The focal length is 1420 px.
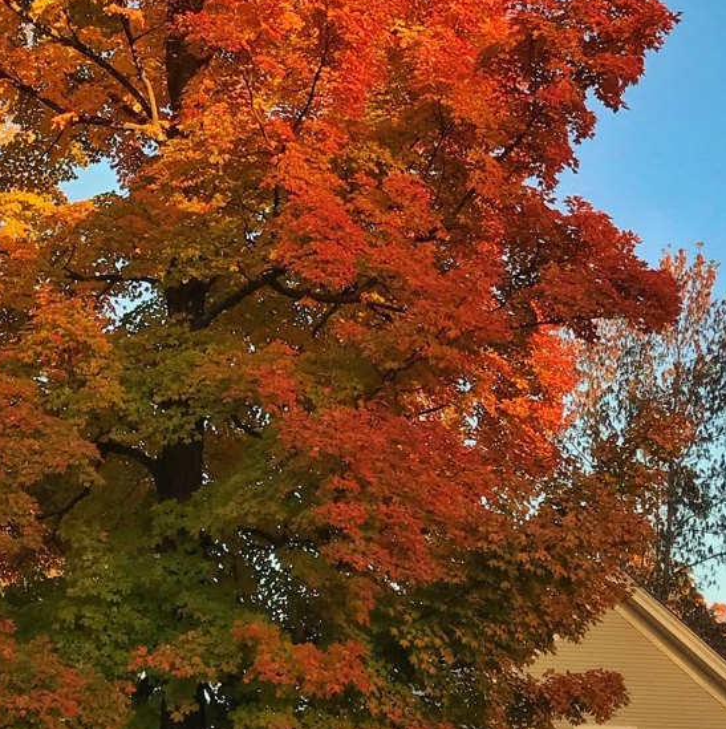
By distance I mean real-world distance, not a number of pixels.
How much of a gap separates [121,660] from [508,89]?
589cm

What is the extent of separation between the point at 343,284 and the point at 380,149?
1449 millimetres

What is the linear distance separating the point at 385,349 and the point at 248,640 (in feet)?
8.51

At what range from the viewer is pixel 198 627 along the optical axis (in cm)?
1177

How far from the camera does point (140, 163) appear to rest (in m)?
13.6

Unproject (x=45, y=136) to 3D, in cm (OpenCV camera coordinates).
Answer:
(-324, -233, 1444)

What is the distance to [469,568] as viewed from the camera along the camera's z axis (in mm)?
11535

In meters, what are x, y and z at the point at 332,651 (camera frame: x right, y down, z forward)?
(-0.24, 2.25, 11.07)

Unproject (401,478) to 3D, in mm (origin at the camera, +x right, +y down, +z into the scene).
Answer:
(290, 863, 10718)

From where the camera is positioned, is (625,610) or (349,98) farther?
(625,610)

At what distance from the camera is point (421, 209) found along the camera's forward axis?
11.9 metres

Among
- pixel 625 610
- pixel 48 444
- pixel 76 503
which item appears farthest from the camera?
pixel 625 610

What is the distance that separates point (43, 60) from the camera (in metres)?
13.2

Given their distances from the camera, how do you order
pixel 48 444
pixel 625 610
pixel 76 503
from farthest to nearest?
pixel 625 610 → pixel 76 503 → pixel 48 444

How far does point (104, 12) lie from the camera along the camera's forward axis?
43.1ft

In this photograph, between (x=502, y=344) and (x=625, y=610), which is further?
(x=625, y=610)

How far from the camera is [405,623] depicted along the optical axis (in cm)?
1163

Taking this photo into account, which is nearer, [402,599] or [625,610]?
[402,599]

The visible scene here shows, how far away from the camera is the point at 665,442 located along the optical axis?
486 inches

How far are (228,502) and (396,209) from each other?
9.58ft

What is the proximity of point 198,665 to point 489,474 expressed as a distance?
9.17 feet

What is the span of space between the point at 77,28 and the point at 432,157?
3.62 meters

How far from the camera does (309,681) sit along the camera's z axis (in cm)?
1075
